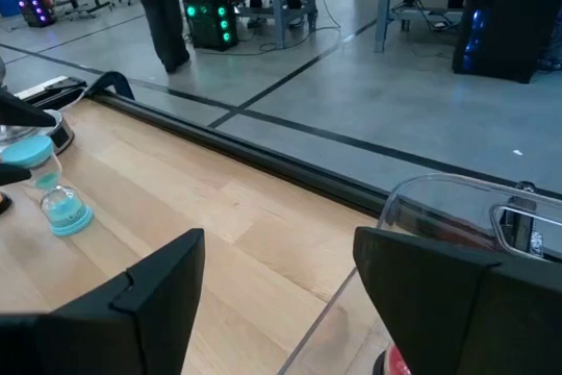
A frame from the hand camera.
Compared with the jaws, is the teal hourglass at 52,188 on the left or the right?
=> To reach the teal hourglass at 52,188, the hand has to go left.
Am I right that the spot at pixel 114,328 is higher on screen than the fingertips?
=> No.
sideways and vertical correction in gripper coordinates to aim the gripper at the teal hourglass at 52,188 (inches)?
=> In the end effector's frame, pointing the fingers straight at the teal hourglass at 52,188 calls for a shift of 8.2 inches left and 2.5 inches down.
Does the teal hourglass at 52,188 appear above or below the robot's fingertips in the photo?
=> The teal hourglass at 52,188 appears above the robot's fingertips in the photo.
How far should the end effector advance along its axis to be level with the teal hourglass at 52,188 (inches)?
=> Only counting the approach direction, the teal hourglass at 52,188 is forward of the fingertip plane by 8.6 inches.
